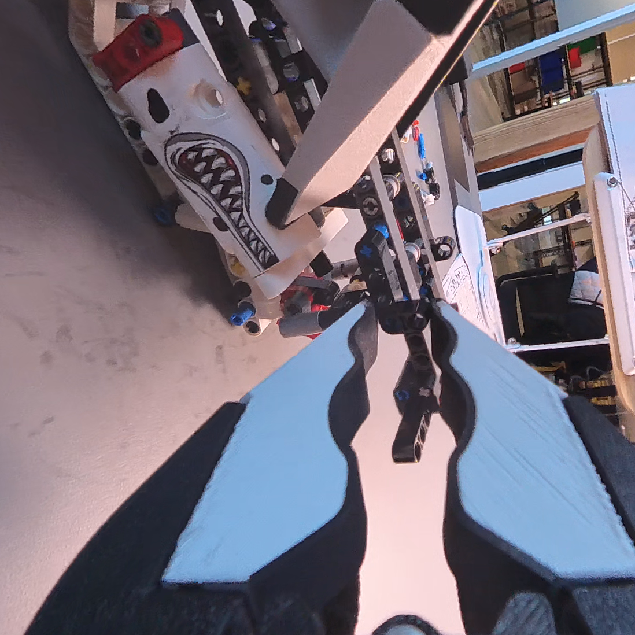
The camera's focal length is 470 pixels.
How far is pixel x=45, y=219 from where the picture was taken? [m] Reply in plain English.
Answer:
Pixel x=45, y=219 sits 0.136 m from the camera.
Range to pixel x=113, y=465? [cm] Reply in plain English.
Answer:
The estimated depth of pixel x=113, y=465 from the camera is 13.4 cm.
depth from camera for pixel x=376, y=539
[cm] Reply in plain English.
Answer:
Relative to the camera, pixel x=376, y=539 sits at a depth of 23.9 cm.
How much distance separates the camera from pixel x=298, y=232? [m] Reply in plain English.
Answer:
From where the picture was taken, pixel x=298, y=232 is about 0.146 m away.
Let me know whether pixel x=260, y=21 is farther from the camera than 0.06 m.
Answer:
Yes
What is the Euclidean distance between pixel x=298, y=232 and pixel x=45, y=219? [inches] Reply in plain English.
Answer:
Going straight from pixel x=298, y=232 to pixel x=45, y=219 covers 2.5 in.
